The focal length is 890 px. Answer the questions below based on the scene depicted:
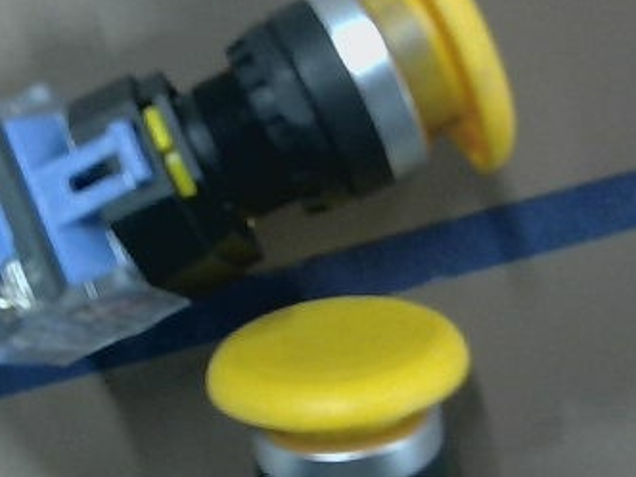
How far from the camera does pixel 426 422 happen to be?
0.126 m

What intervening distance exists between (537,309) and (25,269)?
0.288 feet

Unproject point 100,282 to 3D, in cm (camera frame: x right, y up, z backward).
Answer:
(-2.8, -0.6, -11.2)

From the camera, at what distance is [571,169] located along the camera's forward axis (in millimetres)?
152

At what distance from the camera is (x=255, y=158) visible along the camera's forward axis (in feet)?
0.379

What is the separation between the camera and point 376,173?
120 mm

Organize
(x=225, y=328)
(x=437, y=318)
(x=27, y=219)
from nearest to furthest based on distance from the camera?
(x=27, y=219) < (x=437, y=318) < (x=225, y=328)

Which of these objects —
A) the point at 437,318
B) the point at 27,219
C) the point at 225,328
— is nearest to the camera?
the point at 27,219

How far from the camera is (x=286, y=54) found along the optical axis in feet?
0.375

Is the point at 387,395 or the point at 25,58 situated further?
the point at 25,58

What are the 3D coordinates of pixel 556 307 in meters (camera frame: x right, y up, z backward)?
(0.041, -0.012, -0.156)

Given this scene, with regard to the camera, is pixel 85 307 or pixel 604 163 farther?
pixel 604 163

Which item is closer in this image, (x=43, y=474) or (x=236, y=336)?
(x=236, y=336)

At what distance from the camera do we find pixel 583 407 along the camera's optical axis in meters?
0.160

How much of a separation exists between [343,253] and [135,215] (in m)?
0.050

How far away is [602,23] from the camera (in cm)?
14.8

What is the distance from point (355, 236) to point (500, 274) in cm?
2.6

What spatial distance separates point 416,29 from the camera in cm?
11.6

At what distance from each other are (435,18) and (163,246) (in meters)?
0.046

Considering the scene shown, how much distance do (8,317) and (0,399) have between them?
48 mm

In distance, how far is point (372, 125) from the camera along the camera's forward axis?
0.376 ft

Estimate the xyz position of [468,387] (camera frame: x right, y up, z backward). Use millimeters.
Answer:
(26, -26, -159)

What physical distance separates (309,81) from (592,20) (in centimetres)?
6.0
